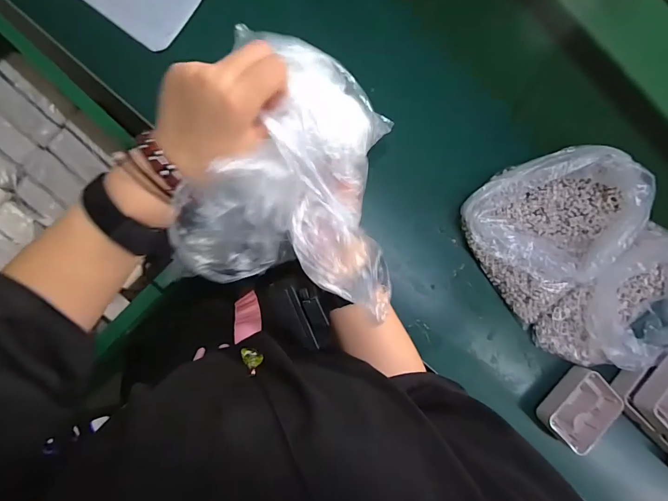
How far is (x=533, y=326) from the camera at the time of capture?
0.662 m

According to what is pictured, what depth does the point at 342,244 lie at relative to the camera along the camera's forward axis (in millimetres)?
287

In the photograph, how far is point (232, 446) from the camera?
220mm

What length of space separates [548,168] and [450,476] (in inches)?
19.97

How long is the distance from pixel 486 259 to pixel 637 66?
74.2 centimetres

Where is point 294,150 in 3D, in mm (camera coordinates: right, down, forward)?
(-29, -75, 277)

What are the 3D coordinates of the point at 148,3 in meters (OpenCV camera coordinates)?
(-0.277, -0.368, 0.552)

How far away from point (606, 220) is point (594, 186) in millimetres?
63

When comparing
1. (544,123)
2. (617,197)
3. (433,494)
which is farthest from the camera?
(544,123)

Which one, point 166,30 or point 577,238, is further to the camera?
point 577,238

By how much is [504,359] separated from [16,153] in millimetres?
875

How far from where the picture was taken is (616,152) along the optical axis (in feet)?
1.851

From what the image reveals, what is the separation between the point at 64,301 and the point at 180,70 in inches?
7.26

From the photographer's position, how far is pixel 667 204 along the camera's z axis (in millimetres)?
777

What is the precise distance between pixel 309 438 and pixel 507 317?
1.803 feet

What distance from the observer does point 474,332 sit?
2.167ft

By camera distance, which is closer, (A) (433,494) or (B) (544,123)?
(A) (433,494)

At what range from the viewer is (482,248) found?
62.6 centimetres

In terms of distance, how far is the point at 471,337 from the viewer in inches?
25.91

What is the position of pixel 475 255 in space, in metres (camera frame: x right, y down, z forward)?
(0.245, 0.009, 0.641)

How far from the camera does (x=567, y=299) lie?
64.4cm

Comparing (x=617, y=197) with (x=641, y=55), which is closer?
(x=617, y=197)

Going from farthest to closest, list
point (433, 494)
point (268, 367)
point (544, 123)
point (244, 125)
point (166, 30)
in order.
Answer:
point (544, 123), point (166, 30), point (268, 367), point (244, 125), point (433, 494)
